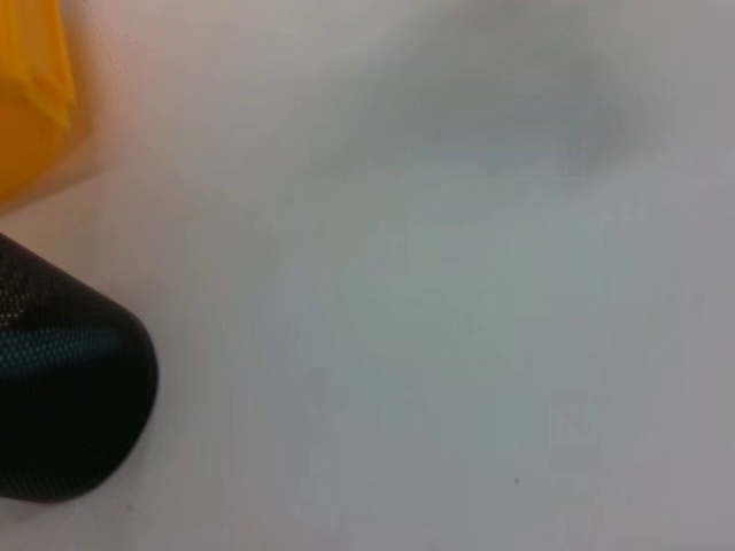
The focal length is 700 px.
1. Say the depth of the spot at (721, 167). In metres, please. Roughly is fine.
0.23 m
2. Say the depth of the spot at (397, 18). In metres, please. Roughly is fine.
0.29 m
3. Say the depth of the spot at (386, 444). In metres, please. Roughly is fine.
0.22 m
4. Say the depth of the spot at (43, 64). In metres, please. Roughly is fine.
0.27 m
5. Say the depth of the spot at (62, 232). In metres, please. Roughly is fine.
0.30 m
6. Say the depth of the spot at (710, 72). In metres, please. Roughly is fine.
0.24 m
